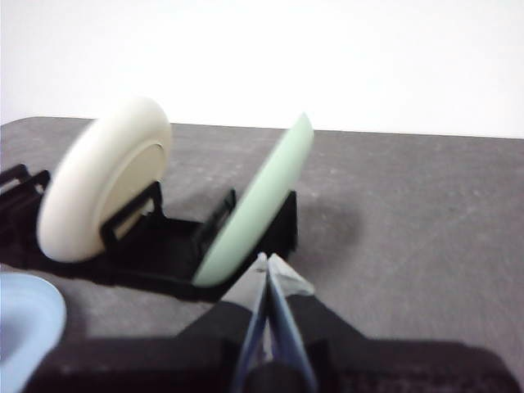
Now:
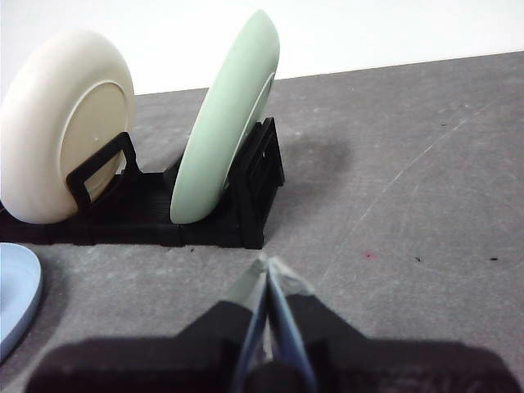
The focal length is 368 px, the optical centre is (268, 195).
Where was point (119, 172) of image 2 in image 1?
[144, 213]
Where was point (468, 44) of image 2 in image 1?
[484, 125]
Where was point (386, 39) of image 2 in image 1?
[407, 109]
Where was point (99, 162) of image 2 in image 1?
[130, 210]
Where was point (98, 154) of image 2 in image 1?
[131, 202]
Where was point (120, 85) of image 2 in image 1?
[162, 144]
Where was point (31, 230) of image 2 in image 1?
[56, 264]
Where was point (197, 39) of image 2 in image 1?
[229, 83]
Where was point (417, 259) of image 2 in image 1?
hidden
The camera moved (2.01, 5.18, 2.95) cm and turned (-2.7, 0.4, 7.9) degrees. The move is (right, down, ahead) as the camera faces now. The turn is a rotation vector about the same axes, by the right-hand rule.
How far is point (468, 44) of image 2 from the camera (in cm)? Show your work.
Match in image 1: (484, 125)
Lens distortion: small
Without the rotation = (484, 125) rotated by (2.7, -0.4, -7.9) degrees = (470, 78)
Shift in y = 78 - 44 = 34 px
Pixels from centre = 78 - 195 = -117 px
Depth = (focal length * move down - pixels from centre * move ahead) / shift = (368 * 5.18 - (-117) * 2.95) / 34 = (1906.24 - (-345.15)) / 34 = 2251.39 / 34 = 66.2 cm
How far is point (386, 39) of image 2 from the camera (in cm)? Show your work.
Match in image 1: (407, 109)
Lens distortion: small
Without the rotation = (407, 109) rotated by (2.7, -0.4, -7.9) degrees = (391, 72)
Shift in y = 72 - 39 = 33 px
Pixels from centre = 72 - 195 = -123 px
Depth = (focal length * move down - pixels from centre * move ahead) / shift = (368 * 5.18 - (-123) * 2.95) / 33 = (1906.24 - (-362.85)) / 33 = 2269.09 / 33 = 68.8 cm
